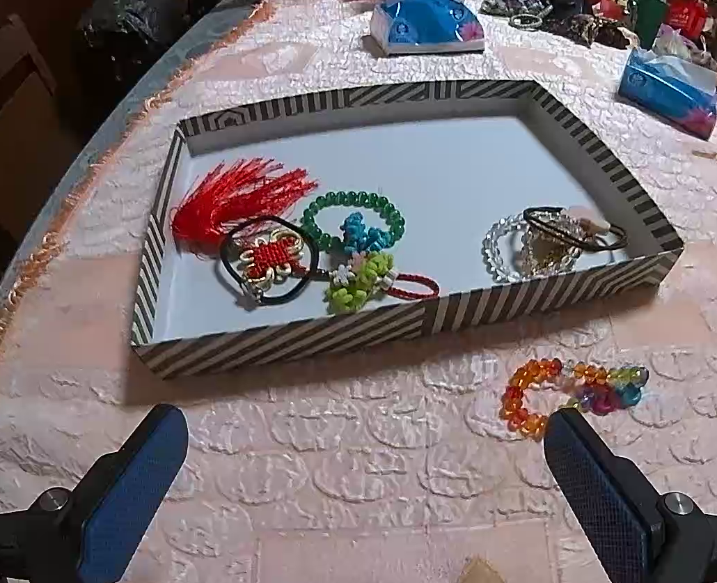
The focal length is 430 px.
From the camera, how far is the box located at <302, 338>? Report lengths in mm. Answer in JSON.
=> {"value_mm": 204}
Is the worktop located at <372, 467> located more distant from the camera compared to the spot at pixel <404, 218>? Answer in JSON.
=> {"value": false}
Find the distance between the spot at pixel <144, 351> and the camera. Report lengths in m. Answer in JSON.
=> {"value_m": 0.191}
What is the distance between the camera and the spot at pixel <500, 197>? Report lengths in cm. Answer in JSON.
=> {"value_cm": 29.6}
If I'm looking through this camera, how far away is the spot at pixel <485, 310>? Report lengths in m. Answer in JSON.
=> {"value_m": 0.217}
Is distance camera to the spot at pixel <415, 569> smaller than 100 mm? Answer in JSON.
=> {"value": false}
